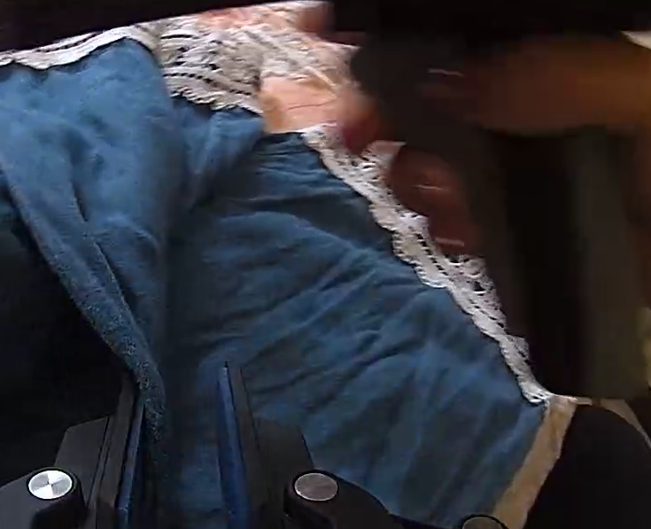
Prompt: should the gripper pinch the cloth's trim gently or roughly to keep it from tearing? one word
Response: gently

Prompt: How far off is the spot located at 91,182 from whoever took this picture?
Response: 158 millimeters

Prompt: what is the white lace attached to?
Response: the white lace runs along the edge of the blue cloth.

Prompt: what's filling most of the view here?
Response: it's a close-up of some wrinkled fabric with trim along its edges.

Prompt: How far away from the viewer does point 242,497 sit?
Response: 78 millimeters

